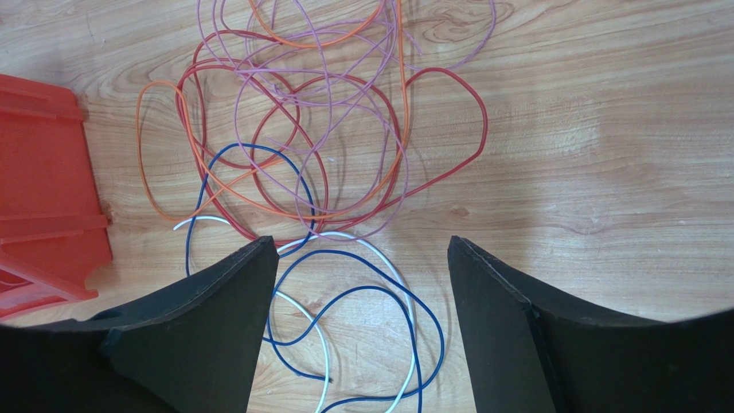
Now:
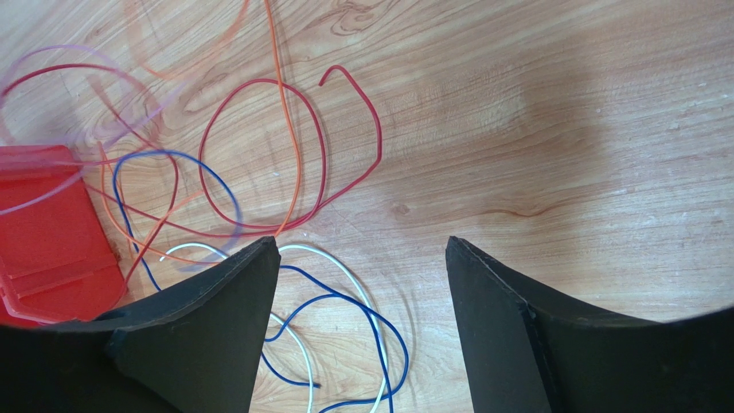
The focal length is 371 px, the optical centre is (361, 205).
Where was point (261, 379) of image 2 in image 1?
[261, 369]
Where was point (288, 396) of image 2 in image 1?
[290, 388]
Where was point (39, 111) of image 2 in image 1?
[44, 48]
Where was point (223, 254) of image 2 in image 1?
[249, 233]
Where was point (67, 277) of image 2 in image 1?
[55, 231]
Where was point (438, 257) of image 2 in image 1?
hidden
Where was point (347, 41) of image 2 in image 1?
[437, 48]
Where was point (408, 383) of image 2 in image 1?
[434, 382]
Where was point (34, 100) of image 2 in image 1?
[41, 35]
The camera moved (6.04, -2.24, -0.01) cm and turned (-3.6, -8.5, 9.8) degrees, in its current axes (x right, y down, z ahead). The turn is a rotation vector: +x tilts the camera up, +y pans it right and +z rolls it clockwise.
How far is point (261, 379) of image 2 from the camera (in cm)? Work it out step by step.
Match in image 1: (261, 369)
Lens distortion: small
Corrected for the turn = (261, 369) rotated by (3.6, 8.5, -9.8) degrees = (345, 348)
Disparity in x = 345 - 261 = 84 px
Pixels from centre = 345 - 361 = -16 px
Depth = (focal length * move right - pixels from centre * move ahead) / disparity = (371 * 6.04 - (-16) * (-0.01)) / 84 = (2240.84 - 0.16) / 84 = 2240.68 / 84 = 26.7 cm
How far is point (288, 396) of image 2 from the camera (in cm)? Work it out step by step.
Match in image 1: (290, 388)
Lens distortion: small
Corrected for the turn = (290, 388) rotated by (3.6, 8.5, -9.8) degrees = (376, 362)
Disparity in x = 376 - 288 = 88 px
Pixels from centre = 376 - 361 = 15 px
Depth = (focal length * move right - pixels from centre * move ahead) / disparity = (371 * 6.04 - 15 * (-0.01)) / 88 = (2240.84 - (-0.15)) / 88 = 2240.99 / 88 = 25.5 cm
